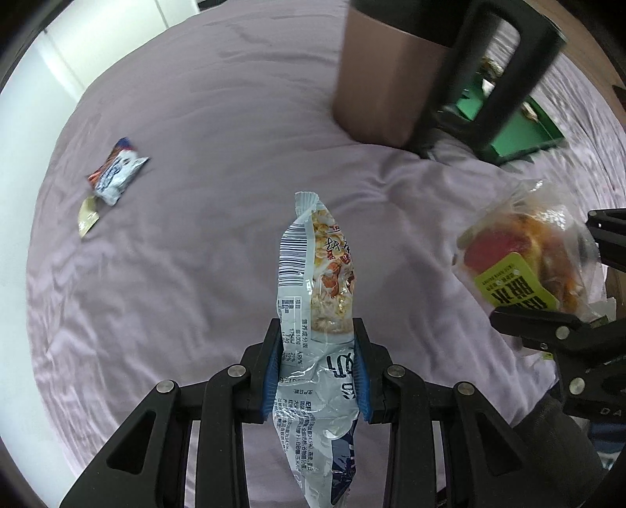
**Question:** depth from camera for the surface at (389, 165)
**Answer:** 21.0cm

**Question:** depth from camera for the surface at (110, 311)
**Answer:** 17.4cm

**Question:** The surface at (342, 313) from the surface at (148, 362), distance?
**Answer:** 18.6cm

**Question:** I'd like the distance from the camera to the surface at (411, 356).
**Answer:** 16.5cm

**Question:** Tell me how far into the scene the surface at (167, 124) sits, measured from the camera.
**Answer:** 24.1cm

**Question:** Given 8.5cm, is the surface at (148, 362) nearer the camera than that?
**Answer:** no

